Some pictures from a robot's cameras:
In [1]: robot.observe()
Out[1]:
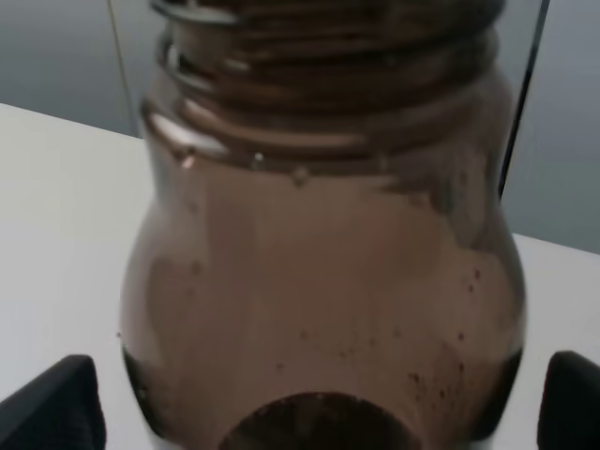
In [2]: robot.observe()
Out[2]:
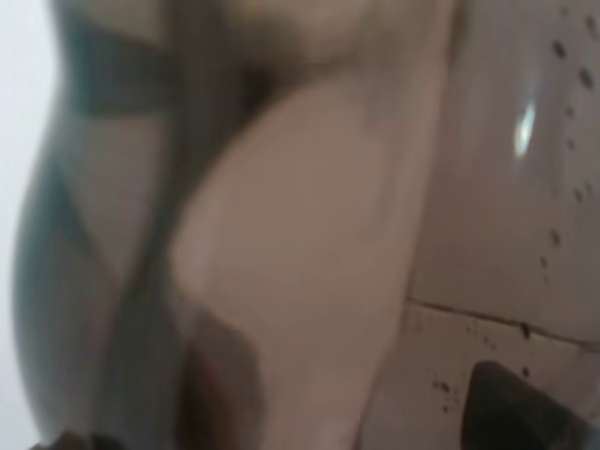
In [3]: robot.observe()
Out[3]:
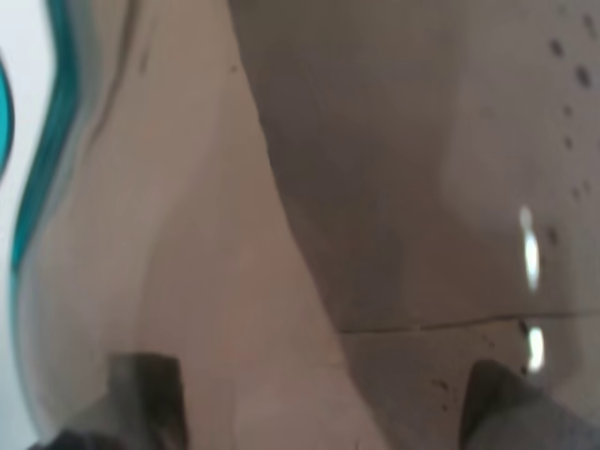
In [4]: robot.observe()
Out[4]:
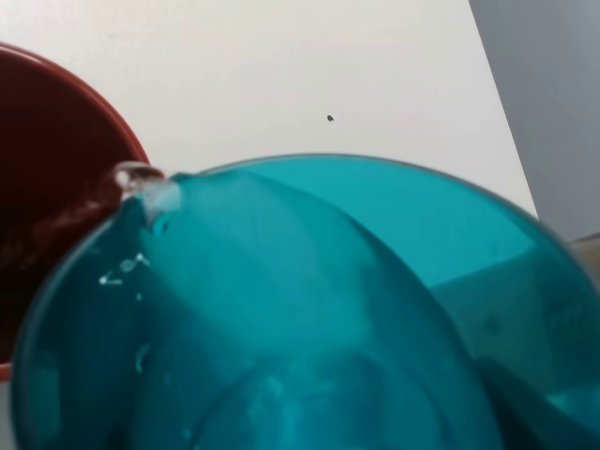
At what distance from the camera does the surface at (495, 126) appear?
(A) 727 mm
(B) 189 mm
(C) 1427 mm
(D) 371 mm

(D) 371 mm

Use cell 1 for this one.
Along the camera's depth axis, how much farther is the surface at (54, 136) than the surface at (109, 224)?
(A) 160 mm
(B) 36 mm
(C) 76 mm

(C) 76 mm

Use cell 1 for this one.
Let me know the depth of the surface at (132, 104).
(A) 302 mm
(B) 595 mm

(B) 595 mm

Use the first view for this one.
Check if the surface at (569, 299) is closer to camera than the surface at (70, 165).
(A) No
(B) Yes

(B) Yes

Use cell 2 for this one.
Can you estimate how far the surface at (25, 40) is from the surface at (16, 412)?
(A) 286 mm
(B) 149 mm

(B) 149 mm

